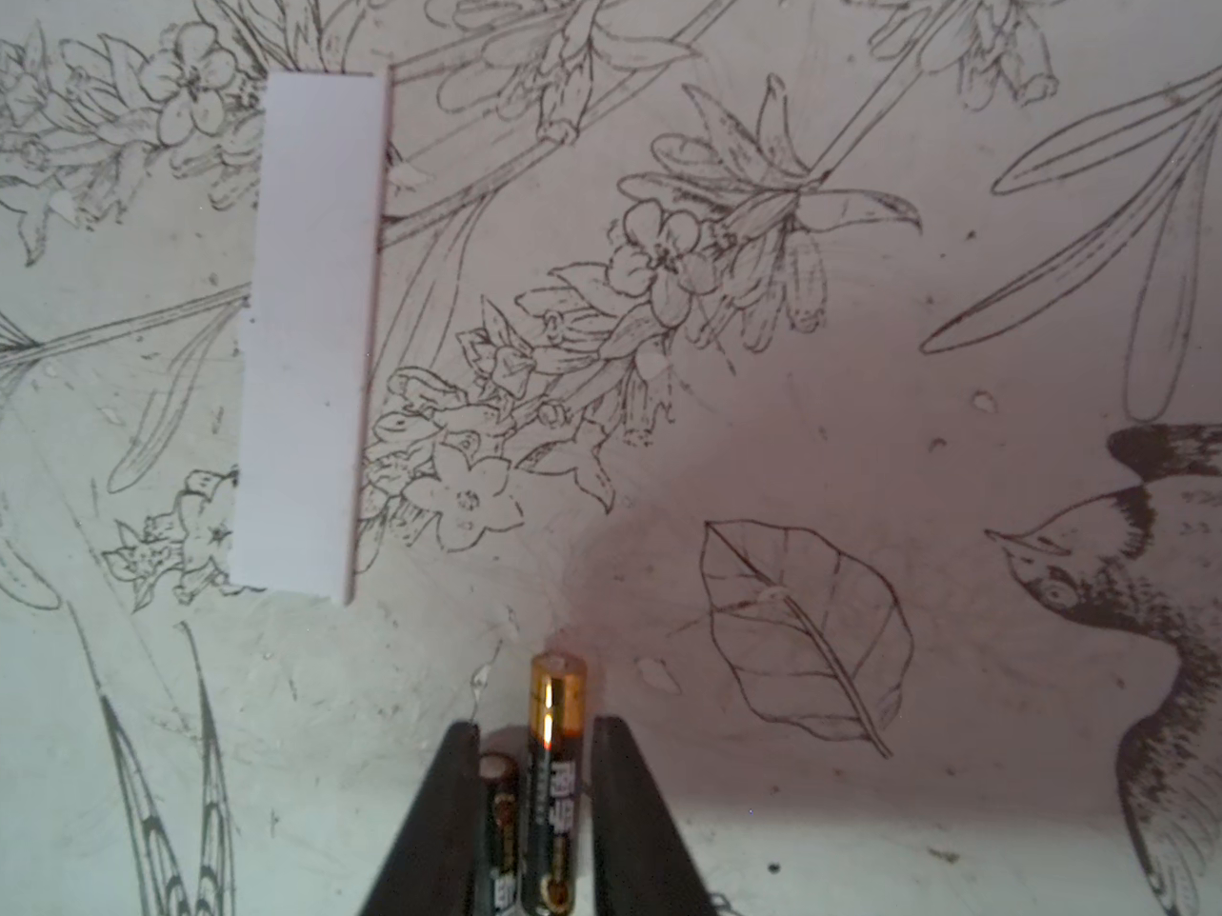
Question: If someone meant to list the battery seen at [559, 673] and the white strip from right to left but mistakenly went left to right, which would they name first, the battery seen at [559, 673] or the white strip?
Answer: The white strip

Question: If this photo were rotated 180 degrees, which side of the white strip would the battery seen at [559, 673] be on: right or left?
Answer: Left

